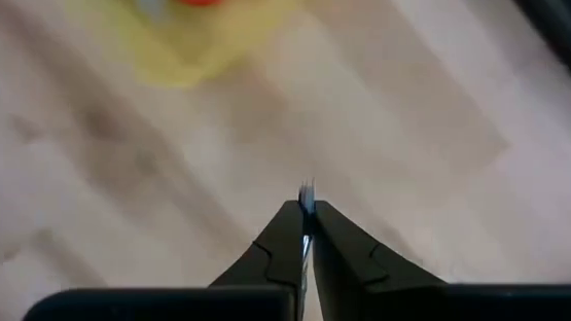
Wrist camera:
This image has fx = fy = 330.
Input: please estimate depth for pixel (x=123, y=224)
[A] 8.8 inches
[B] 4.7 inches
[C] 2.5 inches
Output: A
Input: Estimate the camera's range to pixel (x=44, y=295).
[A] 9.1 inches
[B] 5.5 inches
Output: A
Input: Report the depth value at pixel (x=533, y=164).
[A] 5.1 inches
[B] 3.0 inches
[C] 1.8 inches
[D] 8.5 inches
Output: D
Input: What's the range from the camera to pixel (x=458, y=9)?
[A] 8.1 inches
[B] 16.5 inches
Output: A
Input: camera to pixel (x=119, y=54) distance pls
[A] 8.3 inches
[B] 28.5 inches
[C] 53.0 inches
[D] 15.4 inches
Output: A
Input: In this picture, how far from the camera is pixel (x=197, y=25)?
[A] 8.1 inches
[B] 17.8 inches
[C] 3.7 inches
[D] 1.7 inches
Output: A
